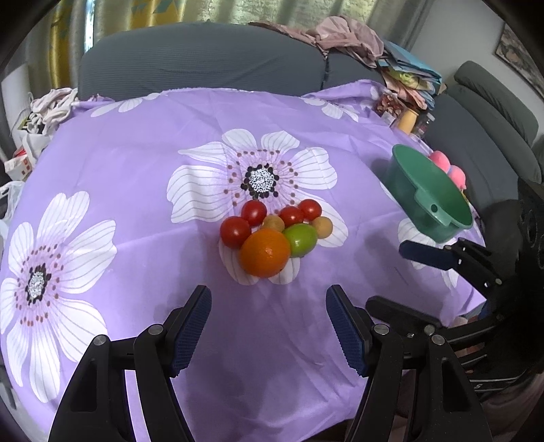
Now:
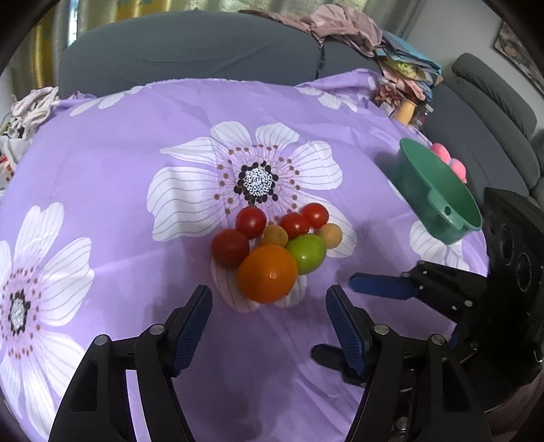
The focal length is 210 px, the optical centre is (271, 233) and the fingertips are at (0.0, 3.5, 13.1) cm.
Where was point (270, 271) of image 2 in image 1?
[265, 249]
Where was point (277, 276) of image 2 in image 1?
[272, 254]
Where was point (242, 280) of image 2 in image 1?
[243, 258]
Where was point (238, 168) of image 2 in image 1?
[244, 169]
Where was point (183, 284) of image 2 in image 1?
[195, 258]
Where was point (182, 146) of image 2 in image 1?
[197, 149]
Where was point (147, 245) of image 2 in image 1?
[165, 226]
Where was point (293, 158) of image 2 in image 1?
[293, 162]
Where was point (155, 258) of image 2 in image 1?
[173, 236]
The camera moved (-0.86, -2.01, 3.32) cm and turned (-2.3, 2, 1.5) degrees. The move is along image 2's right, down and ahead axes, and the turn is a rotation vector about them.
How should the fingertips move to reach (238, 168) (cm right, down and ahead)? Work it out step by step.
In image 1: (244, 169)
Lens distortion: small
With the camera's turn undone = (244, 169) rotated by (2.3, -2, -1.5) degrees = (234, 160)
Disparity in y = 160 - 168 = -8 px, too small to triangulate
Depth ≈ 21.0 cm
Right of the camera ≈ -3.4 cm
Down from the camera ≈ -6.7 cm
Offset = (right, down, depth) - fingertips = (-3.4, -6.7, 21.0) - (0.0, 3.5, 13.1) = (-3.4, -10.2, 7.9) cm
Between the fingers? no
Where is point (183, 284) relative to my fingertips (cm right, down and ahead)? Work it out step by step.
In image 1: (195, 258)
Lens distortion: too large to triangulate
Depth ≈ 13.0 cm
Right of the camera ≈ -5.9 cm
Down from the camera ≈ 3.4 cm
Offset = (right, down, depth) - fingertips = (-5.9, 3.4, 13.0) - (0.0, 3.5, 13.1) = (-5.9, -0.1, -0.1) cm
Between the fingers? no
